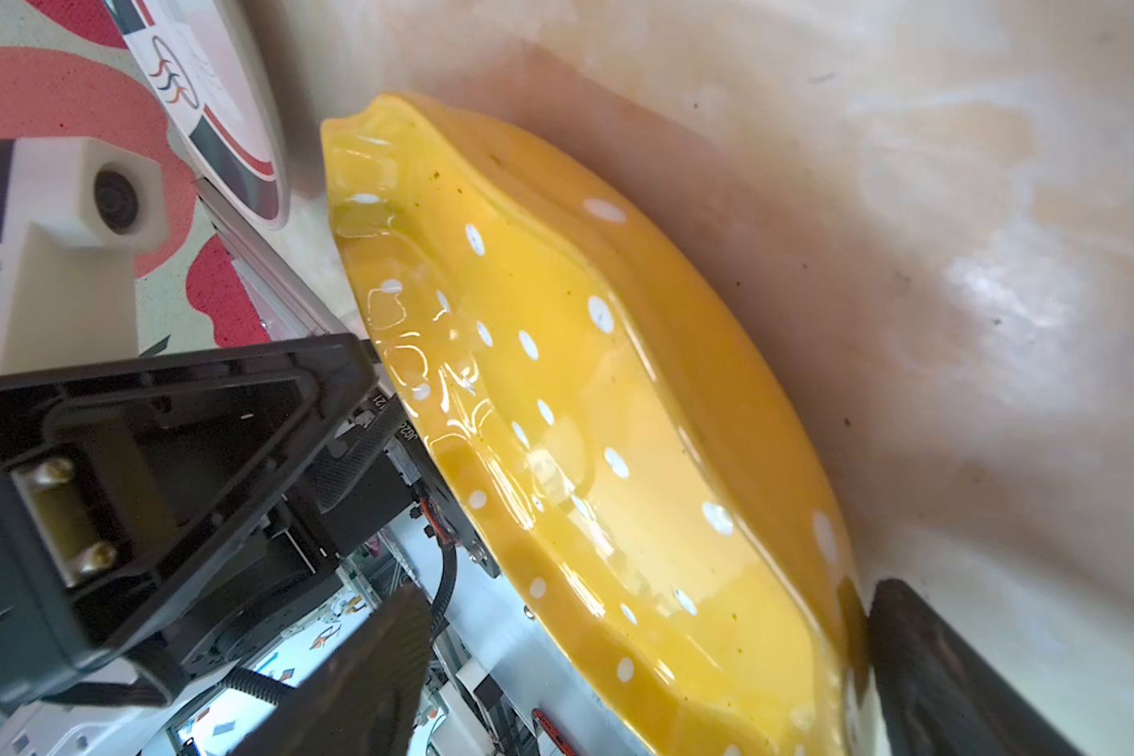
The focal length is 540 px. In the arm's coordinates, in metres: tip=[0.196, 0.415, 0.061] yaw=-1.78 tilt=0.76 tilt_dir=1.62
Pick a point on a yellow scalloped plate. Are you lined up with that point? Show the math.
Yellow scalloped plate: at (688, 639)
Spot straight below the gripper: (769, 456)
Gap right in the image ~ -0.004 m
Gap up in the image ~ -0.062 m
Image right, in the arm's axes = (cos(yaw), sin(yaw)) = (cos(-1.78), sin(-1.78)) = (-0.208, -0.978)
Image up, in the arm's axes = (-sin(yaw), cos(yaw)) = (0.978, -0.208)
Move = gap right * image right + gap up * image up = -0.004 * (-0.208, -0.978) + (-0.062) * (0.978, -0.208) = (-0.060, 0.017) m
Target = tip + move = (0.196, 0.415) + (-0.060, 0.017) = (0.136, 0.432) m
Distance to move = sqrt((-0.060)**2 + 0.017**2) = 0.062 m
Lined up (within 0.02 m)? 0.062 >= 0.02, so no
